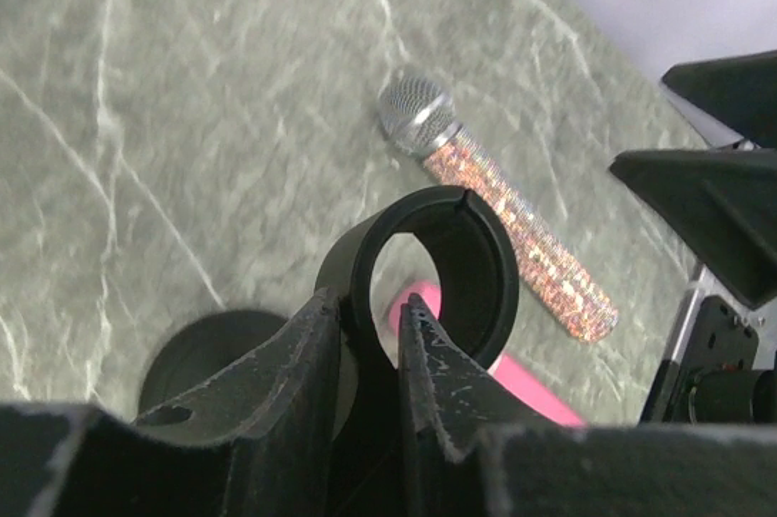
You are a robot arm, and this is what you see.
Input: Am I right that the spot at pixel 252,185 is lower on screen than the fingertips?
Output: No.
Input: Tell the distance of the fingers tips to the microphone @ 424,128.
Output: 27.1 centimetres in a straight line.
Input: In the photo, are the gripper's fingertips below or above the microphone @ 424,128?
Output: The gripper's fingertips appear below the microphone @ 424,128 in the photo.
